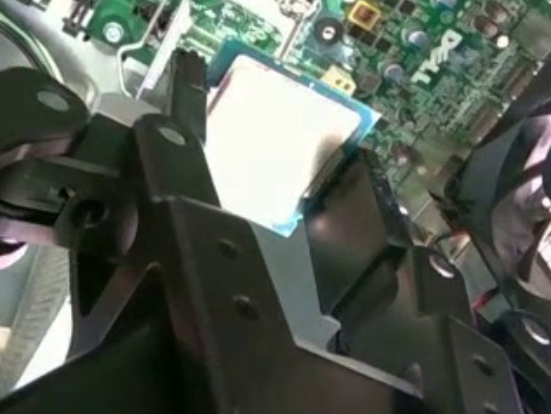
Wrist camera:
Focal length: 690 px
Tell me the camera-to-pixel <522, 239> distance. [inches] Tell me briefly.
About 9.1 in.
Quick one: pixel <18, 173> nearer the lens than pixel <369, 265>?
Yes
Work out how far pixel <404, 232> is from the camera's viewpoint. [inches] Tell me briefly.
Roughly 5.2 in.
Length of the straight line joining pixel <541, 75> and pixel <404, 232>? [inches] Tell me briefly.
About 5.7 in apart.
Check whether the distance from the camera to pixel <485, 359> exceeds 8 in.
No
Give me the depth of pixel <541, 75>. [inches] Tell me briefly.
Close to 9.8 in.
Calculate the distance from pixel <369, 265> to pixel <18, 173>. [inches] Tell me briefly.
I'd say 2.6 in.
